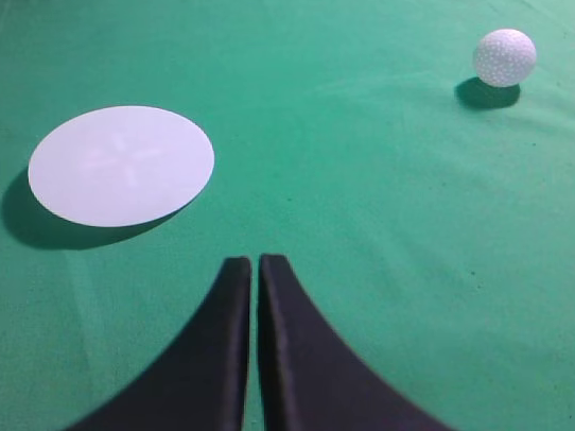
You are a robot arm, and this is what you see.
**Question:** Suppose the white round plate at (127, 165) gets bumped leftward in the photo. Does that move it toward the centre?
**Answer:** no

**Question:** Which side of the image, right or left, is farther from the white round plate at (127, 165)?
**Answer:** right

